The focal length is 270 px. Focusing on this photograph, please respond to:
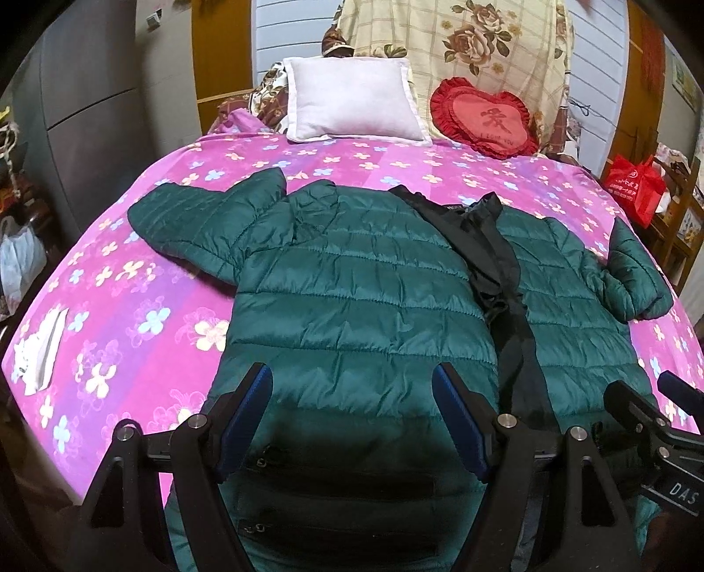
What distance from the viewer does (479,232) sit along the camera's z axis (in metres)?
0.295

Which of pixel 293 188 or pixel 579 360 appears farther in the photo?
pixel 293 188

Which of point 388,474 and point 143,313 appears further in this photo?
point 143,313

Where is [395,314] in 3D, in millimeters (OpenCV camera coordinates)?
(35, 15, 214)

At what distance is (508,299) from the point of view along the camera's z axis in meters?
0.226

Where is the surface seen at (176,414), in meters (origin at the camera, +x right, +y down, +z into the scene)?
(-0.143, 0.097, 0.171)

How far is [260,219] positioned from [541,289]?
1.023 feet

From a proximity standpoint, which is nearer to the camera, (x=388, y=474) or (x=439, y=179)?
(x=388, y=474)

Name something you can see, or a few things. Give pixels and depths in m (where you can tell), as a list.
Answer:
- red bag (636,187)
- pink floral bedsheet (132,282): 0.269 m
- red heart-shaped cushion (489,119): 0.748 m
- white pillow (352,99): 0.622 m
- dark green quilted puffer jacket (365,282): 0.231 m

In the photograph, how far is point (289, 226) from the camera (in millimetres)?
251

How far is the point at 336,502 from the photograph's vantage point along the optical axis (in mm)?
120

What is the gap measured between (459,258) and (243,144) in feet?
2.199

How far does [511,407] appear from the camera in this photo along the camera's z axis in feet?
0.489

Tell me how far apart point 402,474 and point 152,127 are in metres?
1.861

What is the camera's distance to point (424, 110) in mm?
806

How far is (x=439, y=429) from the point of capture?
0.494 feet

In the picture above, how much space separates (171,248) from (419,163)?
1.693ft

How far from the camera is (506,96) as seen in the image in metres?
0.738
